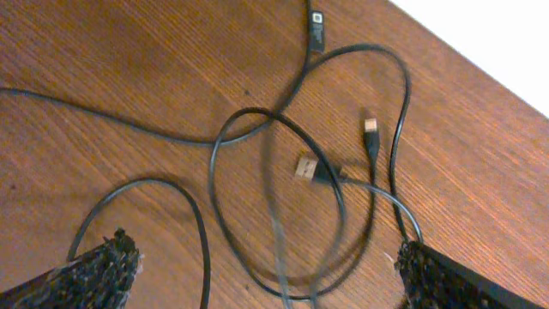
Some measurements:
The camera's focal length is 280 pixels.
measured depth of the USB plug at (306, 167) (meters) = 0.204
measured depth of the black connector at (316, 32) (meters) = 0.221
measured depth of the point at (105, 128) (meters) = 0.204
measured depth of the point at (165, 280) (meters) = 0.189
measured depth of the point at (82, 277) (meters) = 0.068
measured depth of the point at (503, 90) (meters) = 0.220
